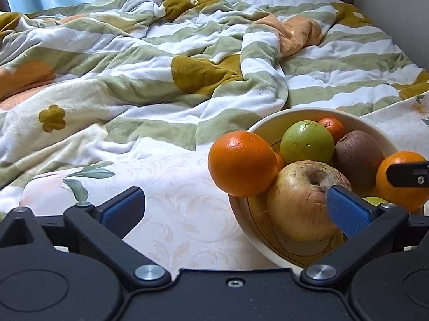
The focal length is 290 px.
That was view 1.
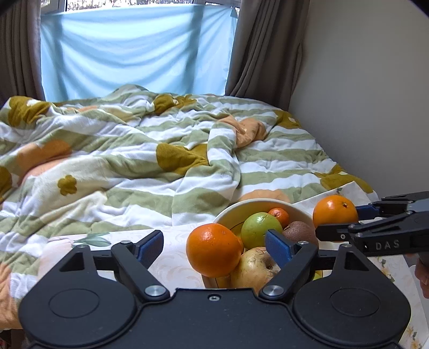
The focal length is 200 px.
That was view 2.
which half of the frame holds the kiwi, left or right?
right
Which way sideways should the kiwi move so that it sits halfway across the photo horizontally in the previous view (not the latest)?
left
